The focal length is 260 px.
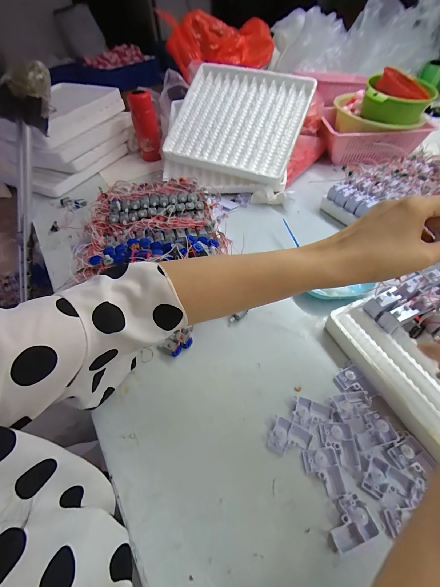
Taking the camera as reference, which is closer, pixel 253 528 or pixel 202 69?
pixel 253 528

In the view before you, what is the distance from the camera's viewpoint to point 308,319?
1.410 feet

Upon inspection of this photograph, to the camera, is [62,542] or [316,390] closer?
[62,542]

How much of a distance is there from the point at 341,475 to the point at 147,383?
0.264 m

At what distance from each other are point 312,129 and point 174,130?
15.51 inches

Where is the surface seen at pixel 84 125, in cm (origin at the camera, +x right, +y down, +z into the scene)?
(-40.9, -50.9, 78.6)

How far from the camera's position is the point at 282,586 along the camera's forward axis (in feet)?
0.789

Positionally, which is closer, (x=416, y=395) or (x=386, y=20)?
(x=416, y=395)

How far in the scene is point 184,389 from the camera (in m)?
0.366

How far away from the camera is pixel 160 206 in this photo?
539 millimetres

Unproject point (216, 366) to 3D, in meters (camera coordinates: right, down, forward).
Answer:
(-0.005, 0.107, 0.385)

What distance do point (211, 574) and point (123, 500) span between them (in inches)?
4.47

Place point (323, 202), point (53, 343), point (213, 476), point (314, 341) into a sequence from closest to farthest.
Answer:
point (53, 343), point (213, 476), point (314, 341), point (323, 202)

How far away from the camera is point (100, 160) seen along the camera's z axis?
79.7 cm

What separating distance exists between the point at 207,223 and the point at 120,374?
1.011ft

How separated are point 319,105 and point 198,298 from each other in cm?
78.5

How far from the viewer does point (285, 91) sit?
65.9 centimetres

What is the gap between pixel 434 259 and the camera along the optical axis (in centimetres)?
23.3

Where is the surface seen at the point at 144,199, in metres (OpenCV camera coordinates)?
(-0.159, -0.200, 0.551)

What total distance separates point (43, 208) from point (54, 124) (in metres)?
0.238

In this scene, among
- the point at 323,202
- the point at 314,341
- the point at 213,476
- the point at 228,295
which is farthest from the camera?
the point at 323,202

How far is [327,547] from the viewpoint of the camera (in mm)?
257

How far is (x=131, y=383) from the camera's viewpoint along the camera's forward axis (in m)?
0.376
